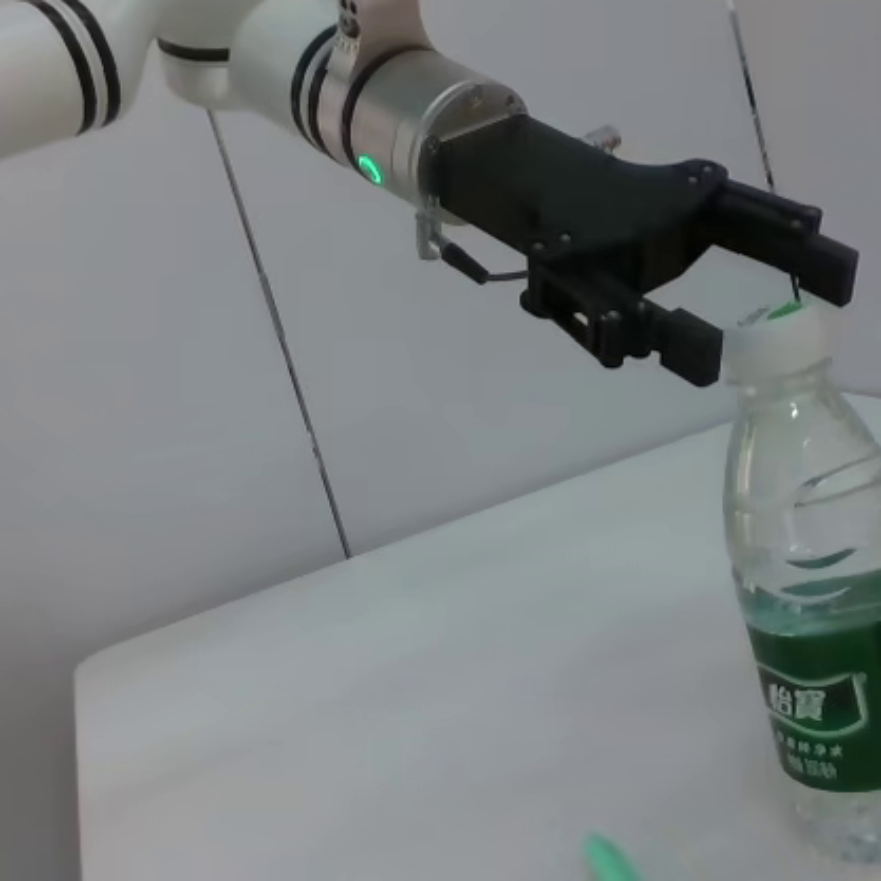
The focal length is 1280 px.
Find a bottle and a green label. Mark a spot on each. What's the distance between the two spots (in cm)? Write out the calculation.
Bottle: at (825, 554), depth ≈ 39.5 cm
Green label: at (858, 700), depth ≈ 39.5 cm
Gap across the image ≈ 4.6 cm
Depth gap = 39.5 − 39.5 = 0.0 cm
Distance = √(gap across the image² + depth gap²) = √(4.6² + 0.0²) = 4.6 cm
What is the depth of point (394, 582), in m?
0.855
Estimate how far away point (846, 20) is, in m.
0.905
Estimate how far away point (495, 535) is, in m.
0.900
